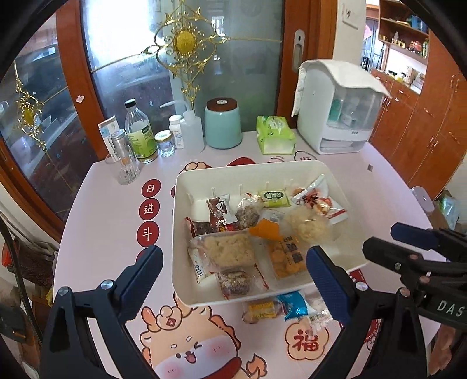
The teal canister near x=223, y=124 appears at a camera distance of 46 cm.
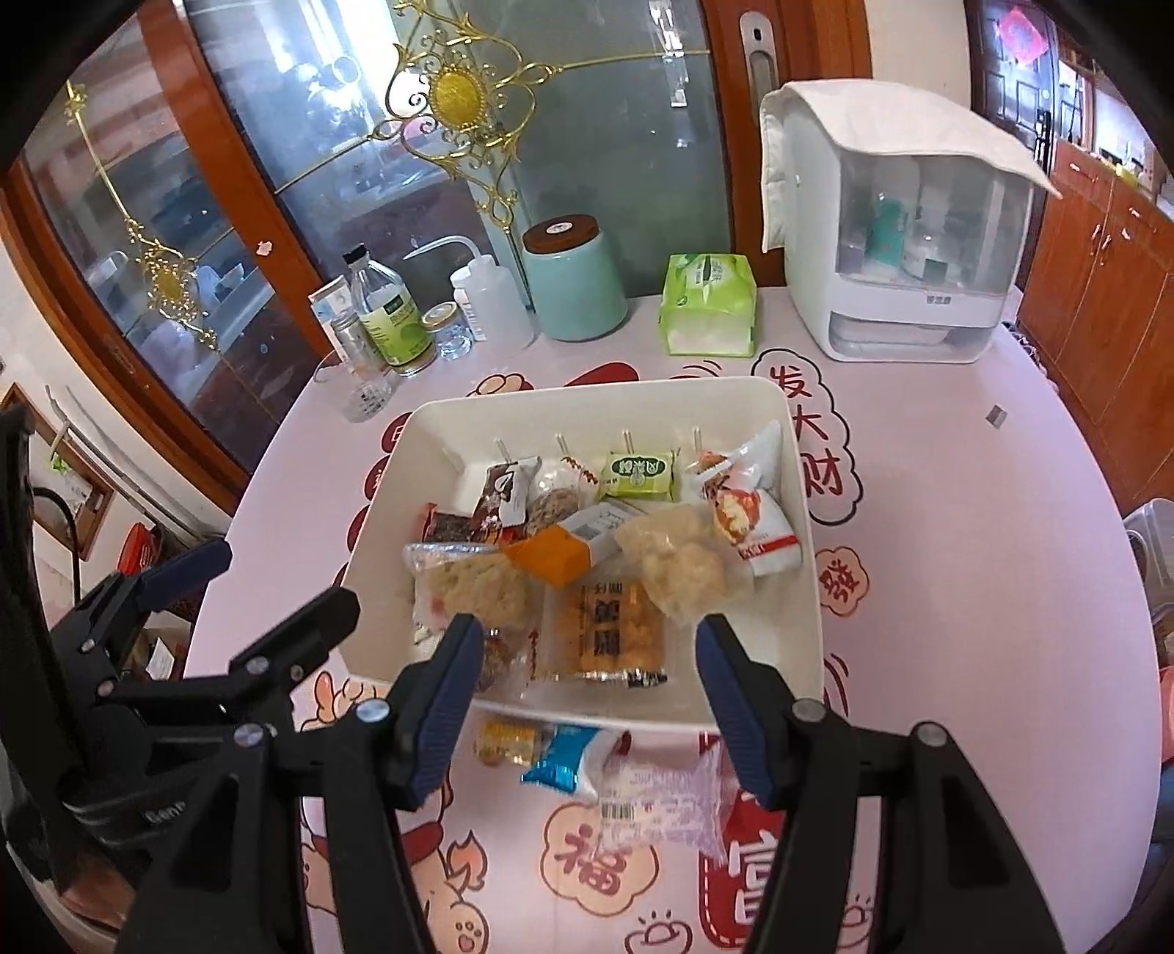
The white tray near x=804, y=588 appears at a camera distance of 24 cm.
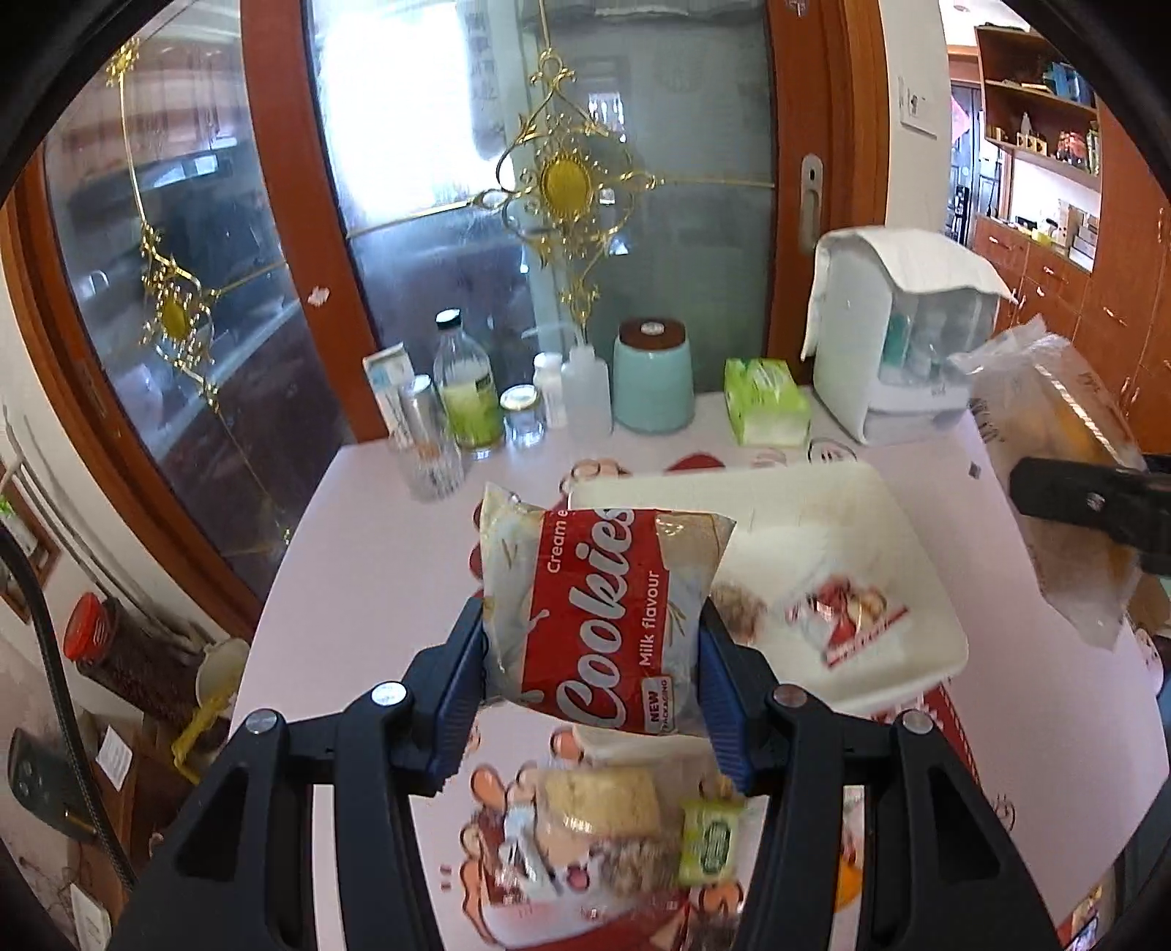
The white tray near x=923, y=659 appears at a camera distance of 30 cm.
